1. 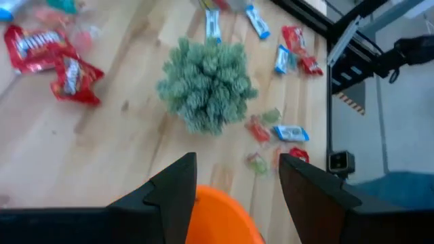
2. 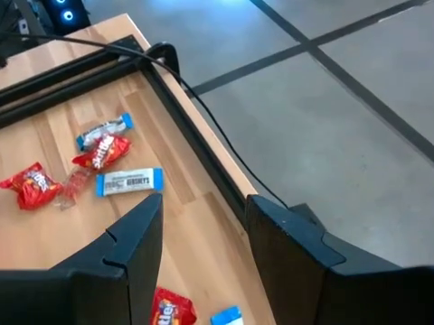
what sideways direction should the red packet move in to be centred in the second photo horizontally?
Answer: Right
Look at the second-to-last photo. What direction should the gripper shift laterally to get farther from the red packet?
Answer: Right
